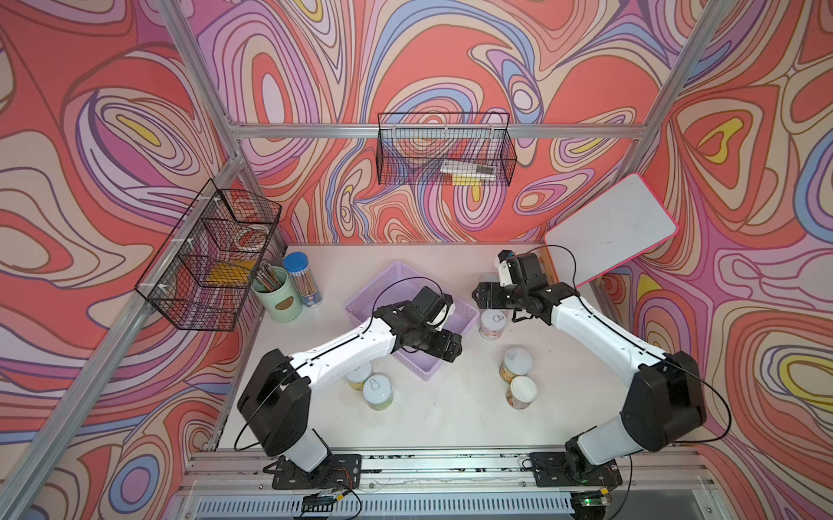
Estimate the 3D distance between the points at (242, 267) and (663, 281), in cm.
108.0
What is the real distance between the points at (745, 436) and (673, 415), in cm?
40.8
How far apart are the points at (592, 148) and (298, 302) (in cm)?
103.1
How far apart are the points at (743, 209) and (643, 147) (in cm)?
37.2
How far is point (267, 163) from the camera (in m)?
0.995
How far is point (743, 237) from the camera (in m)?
0.658
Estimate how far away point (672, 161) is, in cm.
84.1
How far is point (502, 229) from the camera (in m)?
1.219
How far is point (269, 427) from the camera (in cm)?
44.0
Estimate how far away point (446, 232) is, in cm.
123.3
